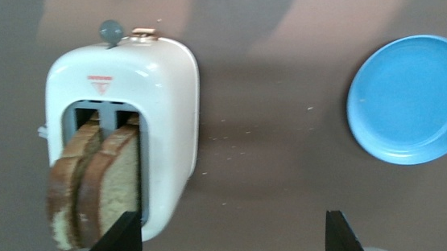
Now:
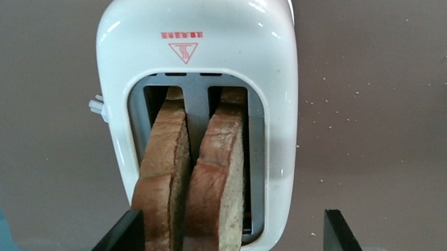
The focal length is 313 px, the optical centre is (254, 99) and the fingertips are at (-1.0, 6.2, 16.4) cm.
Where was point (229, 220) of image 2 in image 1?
[115, 194]
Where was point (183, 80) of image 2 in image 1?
[99, 105]
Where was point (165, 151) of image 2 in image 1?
[79, 145]
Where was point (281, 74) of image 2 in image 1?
[159, 104]
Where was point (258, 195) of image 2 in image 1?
[146, 188]
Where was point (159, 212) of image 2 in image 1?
[66, 176]
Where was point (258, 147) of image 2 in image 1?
[145, 152]
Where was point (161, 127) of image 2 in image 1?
[81, 133]
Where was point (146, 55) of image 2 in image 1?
[77, 89]
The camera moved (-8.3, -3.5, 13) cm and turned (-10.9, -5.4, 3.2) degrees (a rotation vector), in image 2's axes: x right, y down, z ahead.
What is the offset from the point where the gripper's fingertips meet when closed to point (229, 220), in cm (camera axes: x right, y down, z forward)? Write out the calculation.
In image 1: (115, 194)
Lens distortion: small
Without the rotation = (115, 194) rotated by (10.9, 5.4, -3.2) degrees = (157, 136)
Shift in y = 136 - 220 = -84 px
Pixels from centre = 136 - 99 = 37 px
Depth = (focal length × move down - pixels from centre × move ahead) / shift = (313 × (-3.5) - 37 × 13) / (-84) = (-1095.5 - 481) / (-84) = -1576.5 / (-84) = 18.8 cm
Right of the camera = (x - centre x) × depth / focal length = (229 - 254) × 18.8 / 313 = -1.5 cm
Down from the camera = (y - centre y) × depth / focal length = (220 - 99) × 18.8 / 313 = 7.3 cm
From the fingertips = (right, down, depth) - fingertips = (-1.5, 7.3, 18.8) - (-1.0, 6.2, 16.4) = (-0.5, 1.1, 2.4) cm
Would the fingertips close on that exact spot? no
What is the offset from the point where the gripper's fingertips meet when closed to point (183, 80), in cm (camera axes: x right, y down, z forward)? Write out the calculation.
In image 1: (99, 105)
Lens distortion: small
Without the rotation = (99, 105) rotated by (10.9, 5.4, -3.2) degrees = (132, 54)
Shift in x = 132 - 183 = -51 px
Pixels from centre = 132 - 254 = -122 px
Depth = (focal length × move right - pixels from centre × move ahead) / shift = (313 × (-8.3) - (-122) × 13) / (-51) = (-2597.9 - (-1586)) / (-51) = -1011.9 / (-51) = 19.8 cm
Right of the camera = (x - centre x) × depth / focal length = (183 - 254) × 19.8 / 313 = -4.5 cm
Down from the camera = (y - centre y) × depth / focal length = (80 - 99) × 19.8 / 313 = -1.2 cm
From the fingertips = (right, down, depth) - fingertips = (-4.5, -1.2, 19.8) - (-1.0, 6.2, 16.4) = (-3.5, -7.4, 3.4) cm
Would the fingertips close on that exact spot? no
